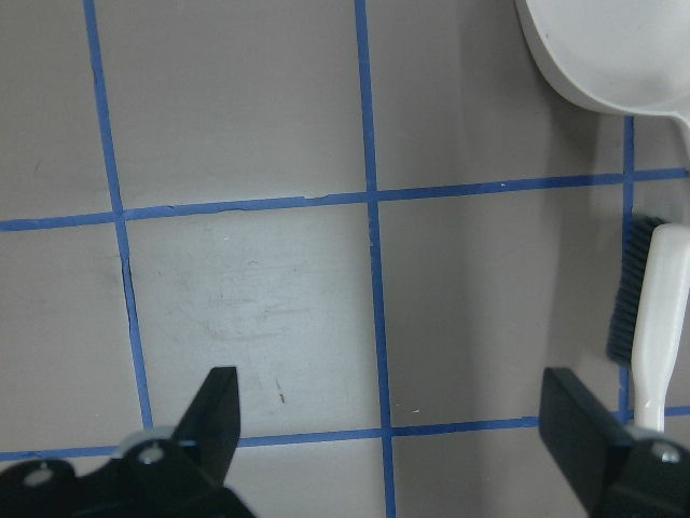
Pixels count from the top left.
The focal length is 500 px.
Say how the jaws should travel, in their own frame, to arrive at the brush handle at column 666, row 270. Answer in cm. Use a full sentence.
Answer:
Measured from the fingertips in the gripper frame, the brush handle at column 666, row 270 lies 24.6 cm right, 2.7 cm down and 27.1 cm forward.
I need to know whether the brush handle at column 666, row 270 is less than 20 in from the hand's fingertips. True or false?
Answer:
True.
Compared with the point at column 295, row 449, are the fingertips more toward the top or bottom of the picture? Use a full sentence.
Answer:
The fingertips are nearer the top of the picture than the point at column 295, row 449.
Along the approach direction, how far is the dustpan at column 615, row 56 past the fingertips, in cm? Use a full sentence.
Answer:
Depth-wise, along the approach, the dustpan at column 615, row 56 lies in front of the fingers by 33.2 cm.
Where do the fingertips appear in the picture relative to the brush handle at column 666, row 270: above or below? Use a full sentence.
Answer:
In the picture, the fingertips are below the brush handle at column 666, row 270.
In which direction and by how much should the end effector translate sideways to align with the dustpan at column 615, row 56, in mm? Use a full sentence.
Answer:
To line the gripper up with the dustpan at column 615, row 56, it needs to move 213 mm right.
